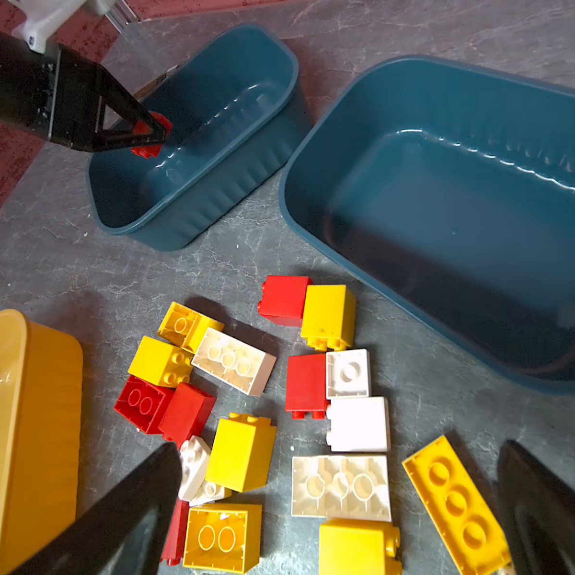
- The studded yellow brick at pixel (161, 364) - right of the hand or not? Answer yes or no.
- no
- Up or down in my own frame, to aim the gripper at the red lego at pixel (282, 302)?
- In the gripper frame, pointing straight at the red lego at pixel (282, 302) requires the gripper to move down.
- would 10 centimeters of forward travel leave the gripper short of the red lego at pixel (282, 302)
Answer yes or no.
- yes
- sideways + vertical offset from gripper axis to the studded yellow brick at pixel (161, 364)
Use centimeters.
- It's 14.2 centimeters to the left and 9.7 centimeters down in the gripper's frame.
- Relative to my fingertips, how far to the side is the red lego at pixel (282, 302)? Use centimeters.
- Just about 3.6 centimeters to the left.
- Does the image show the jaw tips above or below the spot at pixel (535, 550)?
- In the image, the jaw tips are above the spot at pixel (535, 550).
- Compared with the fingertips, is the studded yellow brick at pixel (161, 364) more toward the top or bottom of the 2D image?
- The studded yellow brick at pixel (161, 364) is nearer the top of the 2D image than the fingertips.
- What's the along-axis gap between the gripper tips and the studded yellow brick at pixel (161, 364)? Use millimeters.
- The studded yellow brick at pixel (161, 364): 154 millimeters.
